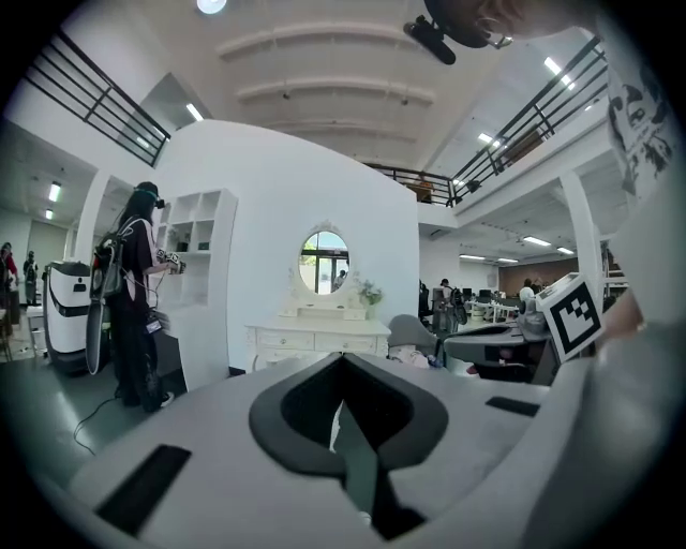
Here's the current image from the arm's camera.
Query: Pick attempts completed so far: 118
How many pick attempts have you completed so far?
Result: 118 pick attempts
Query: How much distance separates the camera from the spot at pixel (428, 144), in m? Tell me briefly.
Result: The spot at pixel (428, 144) is at a depth of 3.82 metres.
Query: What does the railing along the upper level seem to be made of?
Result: It seems to be made of dark-painted metal.
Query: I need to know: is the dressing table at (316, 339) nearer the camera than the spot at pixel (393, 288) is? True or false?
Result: True.
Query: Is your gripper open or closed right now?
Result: It looks open, with a gap between its jaws.
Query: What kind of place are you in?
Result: I'm in a large, open indoor workspace with white walls, a high ceiling and railed upper levels.
